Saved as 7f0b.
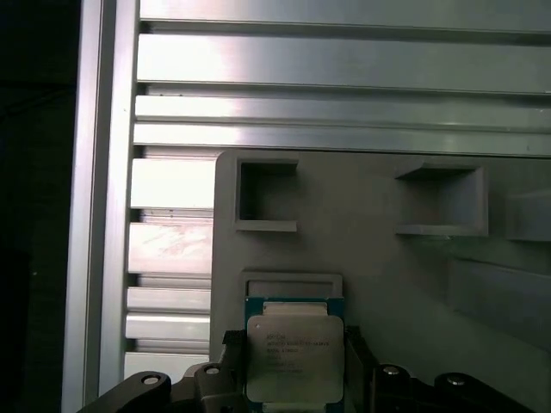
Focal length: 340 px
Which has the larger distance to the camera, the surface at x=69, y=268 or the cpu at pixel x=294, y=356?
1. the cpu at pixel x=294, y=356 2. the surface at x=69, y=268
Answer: 2
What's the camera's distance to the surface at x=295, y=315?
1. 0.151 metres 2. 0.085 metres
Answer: 1
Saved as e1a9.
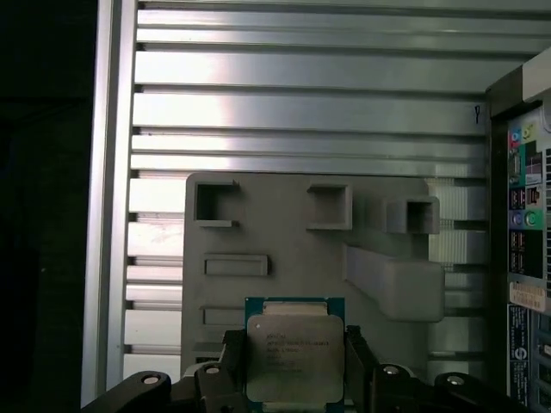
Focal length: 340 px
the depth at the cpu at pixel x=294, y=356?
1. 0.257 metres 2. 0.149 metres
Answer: 2
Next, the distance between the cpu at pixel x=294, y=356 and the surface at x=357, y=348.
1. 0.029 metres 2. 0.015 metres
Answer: 1
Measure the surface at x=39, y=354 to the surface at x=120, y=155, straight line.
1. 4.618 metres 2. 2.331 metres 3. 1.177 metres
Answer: 3
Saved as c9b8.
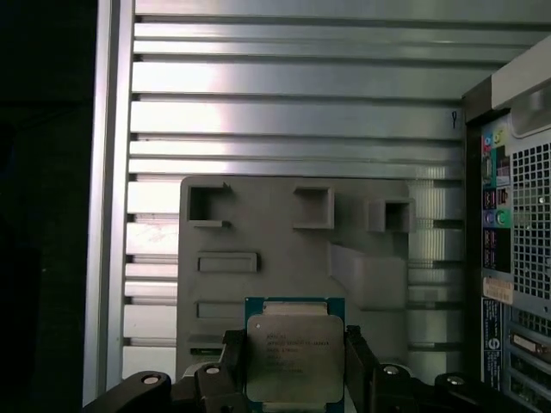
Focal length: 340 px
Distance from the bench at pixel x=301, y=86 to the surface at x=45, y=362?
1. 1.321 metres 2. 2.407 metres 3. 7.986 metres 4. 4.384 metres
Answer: 1
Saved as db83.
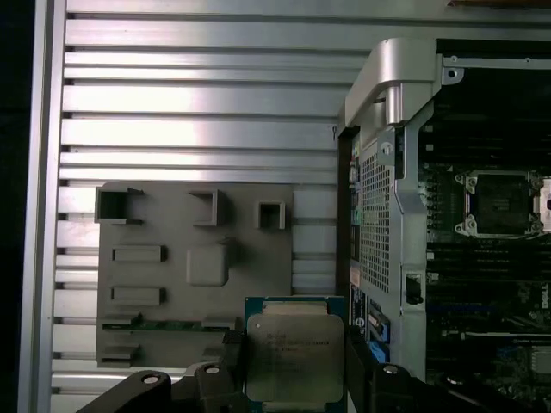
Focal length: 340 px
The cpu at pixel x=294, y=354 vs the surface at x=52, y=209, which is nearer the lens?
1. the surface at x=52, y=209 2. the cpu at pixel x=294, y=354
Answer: 2
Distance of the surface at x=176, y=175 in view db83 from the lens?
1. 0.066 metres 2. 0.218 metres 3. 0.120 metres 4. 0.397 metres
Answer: 4
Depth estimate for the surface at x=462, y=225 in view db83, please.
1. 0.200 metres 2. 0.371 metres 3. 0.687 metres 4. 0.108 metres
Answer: 2
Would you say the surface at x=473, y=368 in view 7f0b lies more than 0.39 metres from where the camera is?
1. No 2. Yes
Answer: 1
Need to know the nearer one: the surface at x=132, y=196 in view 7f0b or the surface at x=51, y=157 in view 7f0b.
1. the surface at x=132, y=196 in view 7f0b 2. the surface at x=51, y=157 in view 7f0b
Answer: 1
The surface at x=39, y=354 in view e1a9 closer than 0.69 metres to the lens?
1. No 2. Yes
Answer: 1
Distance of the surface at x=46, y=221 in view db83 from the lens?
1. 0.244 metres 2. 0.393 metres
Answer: 2
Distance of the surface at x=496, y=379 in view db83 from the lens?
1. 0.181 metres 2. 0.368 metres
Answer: 2
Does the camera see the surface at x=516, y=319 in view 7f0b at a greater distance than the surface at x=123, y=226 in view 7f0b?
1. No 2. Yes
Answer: 1
